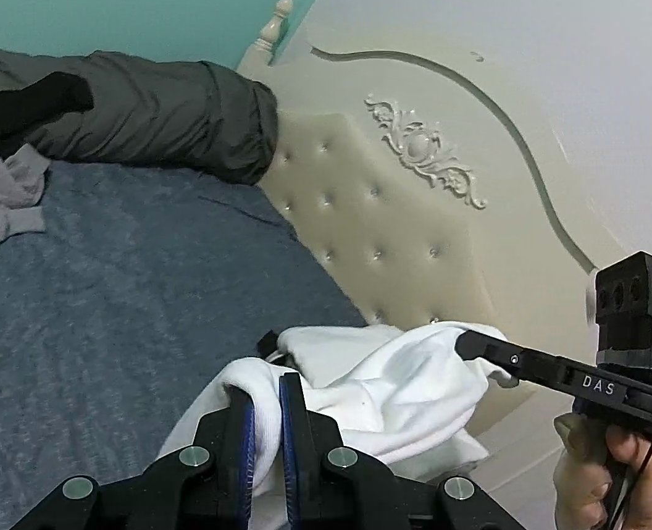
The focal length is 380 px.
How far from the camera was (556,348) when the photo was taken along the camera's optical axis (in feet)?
1.95

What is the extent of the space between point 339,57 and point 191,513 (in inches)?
40.74

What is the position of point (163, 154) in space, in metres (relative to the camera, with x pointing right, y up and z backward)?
(-0.403, 0.285, -0.887)

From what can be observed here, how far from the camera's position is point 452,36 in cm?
80.6

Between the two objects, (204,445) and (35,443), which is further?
(35,443)

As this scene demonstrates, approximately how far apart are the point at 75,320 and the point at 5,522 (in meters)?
0.33

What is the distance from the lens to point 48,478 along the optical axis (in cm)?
30.0

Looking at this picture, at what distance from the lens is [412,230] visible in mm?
786

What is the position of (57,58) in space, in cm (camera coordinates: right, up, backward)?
(-67.8, 56.7, -72.7)

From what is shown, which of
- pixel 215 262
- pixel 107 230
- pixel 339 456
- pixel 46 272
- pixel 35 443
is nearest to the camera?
pixel 339 456

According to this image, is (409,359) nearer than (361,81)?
Yes

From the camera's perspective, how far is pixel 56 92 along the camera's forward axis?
634mm

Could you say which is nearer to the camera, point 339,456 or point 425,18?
point 339,456

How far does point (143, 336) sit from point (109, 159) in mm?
512

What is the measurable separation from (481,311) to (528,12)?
699 mm

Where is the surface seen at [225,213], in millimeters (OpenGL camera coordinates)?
(-245, 129, -924)

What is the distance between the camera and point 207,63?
969 mm

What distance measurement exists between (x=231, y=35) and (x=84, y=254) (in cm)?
88.3

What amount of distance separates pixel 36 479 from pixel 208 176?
0.86 meters

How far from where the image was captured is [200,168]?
0.99 metres

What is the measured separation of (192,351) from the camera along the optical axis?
22.89 inches

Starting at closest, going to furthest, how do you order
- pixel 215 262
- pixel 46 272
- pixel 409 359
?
pixel 409 359 → pixel 46 272 → pixel 215 262

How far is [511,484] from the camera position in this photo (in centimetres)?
62.8
